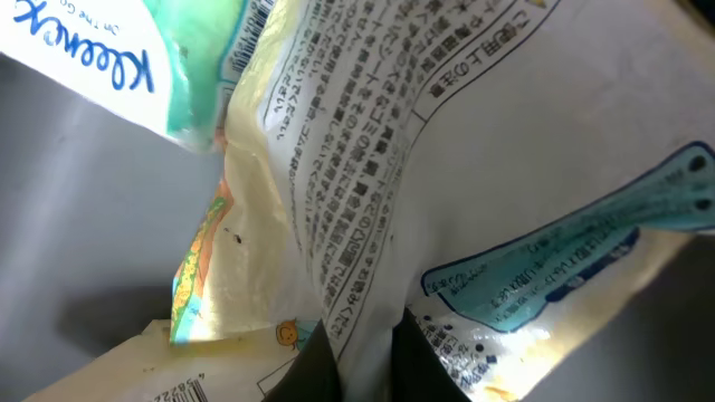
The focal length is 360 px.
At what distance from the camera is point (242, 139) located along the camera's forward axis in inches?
3.65

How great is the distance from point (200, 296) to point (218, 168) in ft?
0.121

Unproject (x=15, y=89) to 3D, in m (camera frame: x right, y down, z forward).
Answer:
(-0.089, -0.029, 0.092)

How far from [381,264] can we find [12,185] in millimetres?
108

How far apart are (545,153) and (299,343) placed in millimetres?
88

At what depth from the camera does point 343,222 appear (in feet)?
0.261

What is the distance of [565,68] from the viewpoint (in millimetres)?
93

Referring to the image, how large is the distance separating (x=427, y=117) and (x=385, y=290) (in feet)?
0.146

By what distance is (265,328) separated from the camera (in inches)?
4.22

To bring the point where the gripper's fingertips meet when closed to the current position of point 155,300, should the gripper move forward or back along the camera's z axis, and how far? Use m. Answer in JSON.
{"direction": "forward", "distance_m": 0.018}

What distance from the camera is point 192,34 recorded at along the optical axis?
0.084 metres

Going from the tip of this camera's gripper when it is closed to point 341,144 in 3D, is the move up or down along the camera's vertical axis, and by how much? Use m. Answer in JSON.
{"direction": "up", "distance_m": 0.046}

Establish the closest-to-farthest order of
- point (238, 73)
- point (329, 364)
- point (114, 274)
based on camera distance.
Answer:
1. point (329, 364)
2. point (238, 73)
3. point (114, 274)

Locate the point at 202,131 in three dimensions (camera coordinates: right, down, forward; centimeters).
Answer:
(-4.1, -1.8, 9.5)

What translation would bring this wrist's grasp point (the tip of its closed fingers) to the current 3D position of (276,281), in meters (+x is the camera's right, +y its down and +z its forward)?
(-0.022, -0.012, 0.004)

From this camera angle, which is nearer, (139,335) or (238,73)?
(238,73)

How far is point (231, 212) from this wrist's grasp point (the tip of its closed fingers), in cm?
4.5

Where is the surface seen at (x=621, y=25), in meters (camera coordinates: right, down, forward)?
(0.065, -0.044, 0.090)

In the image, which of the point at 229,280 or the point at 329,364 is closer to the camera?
the point at 329,364

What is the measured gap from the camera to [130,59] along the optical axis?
0.286ft

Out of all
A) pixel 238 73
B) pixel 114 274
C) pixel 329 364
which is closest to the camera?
pixel 329 364

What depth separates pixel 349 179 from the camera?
8.0cm

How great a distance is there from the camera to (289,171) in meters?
0.084

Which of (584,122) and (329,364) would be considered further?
(584,122)

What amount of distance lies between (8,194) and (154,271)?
4.5 centimetres

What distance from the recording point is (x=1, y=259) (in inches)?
4.28

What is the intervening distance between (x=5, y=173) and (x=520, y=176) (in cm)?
14.4
